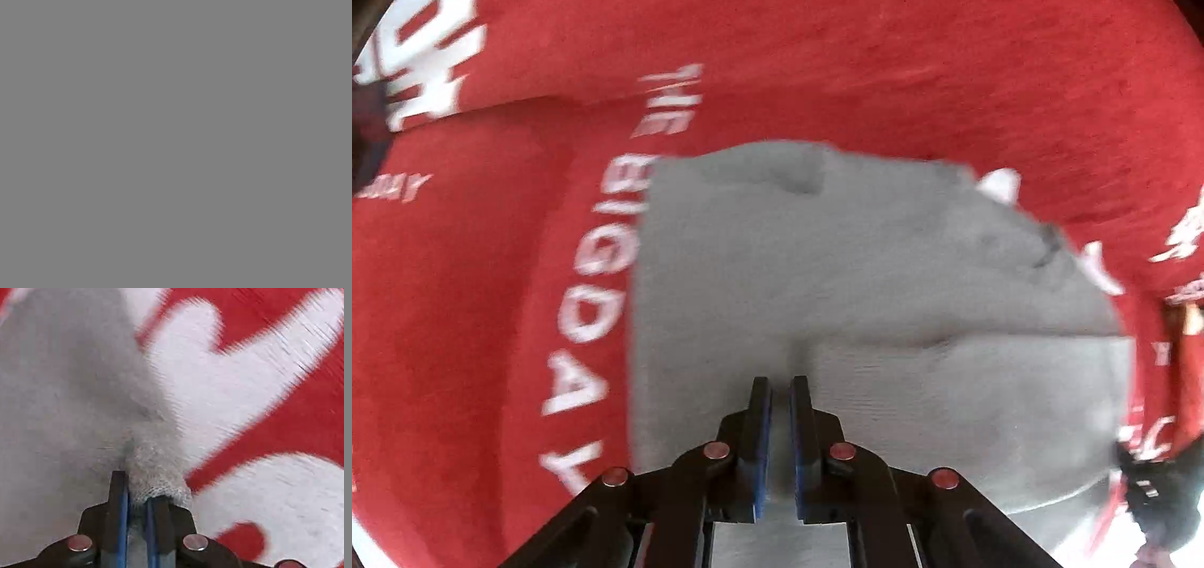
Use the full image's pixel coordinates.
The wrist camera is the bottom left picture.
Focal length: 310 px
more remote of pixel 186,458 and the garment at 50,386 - The garment at 50,386
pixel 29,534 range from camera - 0.171 meters
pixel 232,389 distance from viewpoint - 0.119 meters
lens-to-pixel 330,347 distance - 0.100 meters
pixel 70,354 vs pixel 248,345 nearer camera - Pixel 248,345
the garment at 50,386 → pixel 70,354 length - 0.023 meters
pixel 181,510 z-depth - 0.104 meters
